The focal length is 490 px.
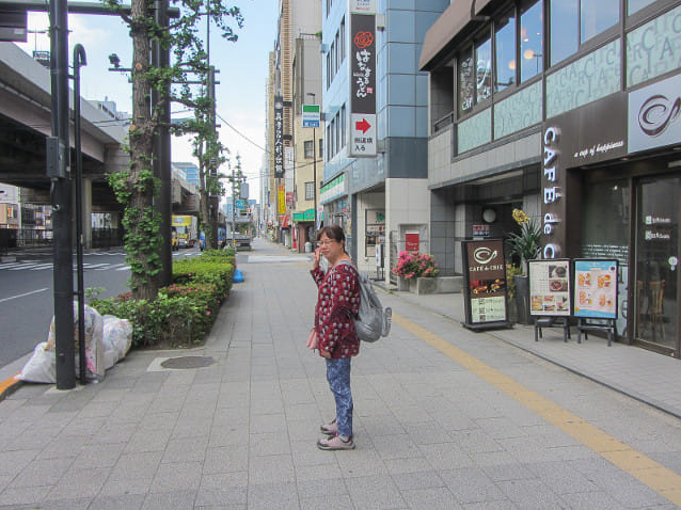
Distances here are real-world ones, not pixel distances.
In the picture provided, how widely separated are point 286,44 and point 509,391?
64009 millimetres

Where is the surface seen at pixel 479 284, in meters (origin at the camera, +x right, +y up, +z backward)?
(2.39, -0.50, -8.48)

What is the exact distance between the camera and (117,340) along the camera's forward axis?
6309mm

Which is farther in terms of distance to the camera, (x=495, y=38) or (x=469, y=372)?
(x=495, y=38)

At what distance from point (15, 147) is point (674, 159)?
33114mm

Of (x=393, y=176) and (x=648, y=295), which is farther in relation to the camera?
(x=393, y=176)

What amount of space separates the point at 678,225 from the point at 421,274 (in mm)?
7668

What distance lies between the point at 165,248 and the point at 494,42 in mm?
8408

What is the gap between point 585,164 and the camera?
24.9 feet

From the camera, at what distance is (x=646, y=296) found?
7000 millimetres

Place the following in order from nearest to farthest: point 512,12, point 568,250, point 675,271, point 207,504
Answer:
point 207,504, point 675,271, point 568,250, point 512,12

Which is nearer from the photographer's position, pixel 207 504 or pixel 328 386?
pixel 207 504

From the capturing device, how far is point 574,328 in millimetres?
8336

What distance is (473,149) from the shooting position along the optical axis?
12.1m

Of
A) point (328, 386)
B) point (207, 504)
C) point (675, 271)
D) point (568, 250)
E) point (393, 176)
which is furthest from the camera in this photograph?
point (393, 176)

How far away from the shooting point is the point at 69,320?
5.17 meters

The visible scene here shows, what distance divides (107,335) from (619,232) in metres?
7.46

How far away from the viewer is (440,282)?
1356 cm

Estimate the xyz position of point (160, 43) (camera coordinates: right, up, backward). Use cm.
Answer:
(-278, 328, -763)

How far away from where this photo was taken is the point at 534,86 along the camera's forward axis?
30.8ft

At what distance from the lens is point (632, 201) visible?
7.19 m

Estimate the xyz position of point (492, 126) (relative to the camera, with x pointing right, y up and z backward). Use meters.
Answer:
(3.43, 2.90, -11.12)

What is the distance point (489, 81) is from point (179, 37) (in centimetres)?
700
